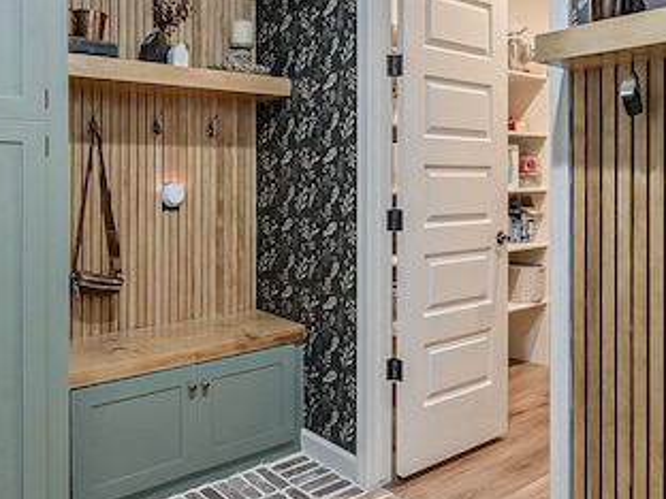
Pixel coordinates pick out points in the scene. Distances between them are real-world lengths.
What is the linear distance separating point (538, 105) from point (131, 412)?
11.0 ft

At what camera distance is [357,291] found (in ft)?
8.79

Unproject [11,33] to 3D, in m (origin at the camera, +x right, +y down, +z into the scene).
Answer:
(-0.97, -0.66, 1.82)

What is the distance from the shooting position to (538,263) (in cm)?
438

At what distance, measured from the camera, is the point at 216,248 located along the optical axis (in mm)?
3067

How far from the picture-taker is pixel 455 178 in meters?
2.82

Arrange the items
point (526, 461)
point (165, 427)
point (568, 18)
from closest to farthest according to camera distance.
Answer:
point (568, 18)
point (165, 427)
point (526, 461)

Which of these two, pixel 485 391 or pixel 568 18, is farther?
pixel 485 391

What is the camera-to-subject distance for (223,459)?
107 inches

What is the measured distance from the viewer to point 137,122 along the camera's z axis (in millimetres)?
2733

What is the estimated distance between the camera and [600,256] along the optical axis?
1876 millimetres

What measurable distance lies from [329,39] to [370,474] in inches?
71.2

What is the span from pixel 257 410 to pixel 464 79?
1.70 meters

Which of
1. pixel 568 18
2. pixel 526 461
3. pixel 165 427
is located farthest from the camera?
pixel 526 461

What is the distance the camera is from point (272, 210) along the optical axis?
3.11 metres

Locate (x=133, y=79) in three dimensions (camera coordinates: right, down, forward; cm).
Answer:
(-78, -66, 239)

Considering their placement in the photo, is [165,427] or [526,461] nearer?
[165,427]

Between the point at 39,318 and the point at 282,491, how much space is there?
1.24 metres

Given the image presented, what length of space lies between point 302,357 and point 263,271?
49 centimetres

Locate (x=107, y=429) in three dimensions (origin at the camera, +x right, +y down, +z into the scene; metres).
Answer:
(-0.82, 0.65, 2.36)

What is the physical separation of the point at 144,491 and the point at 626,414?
1.71 m

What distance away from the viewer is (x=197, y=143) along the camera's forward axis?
116 inches

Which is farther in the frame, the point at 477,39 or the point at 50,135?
the point at 477,39
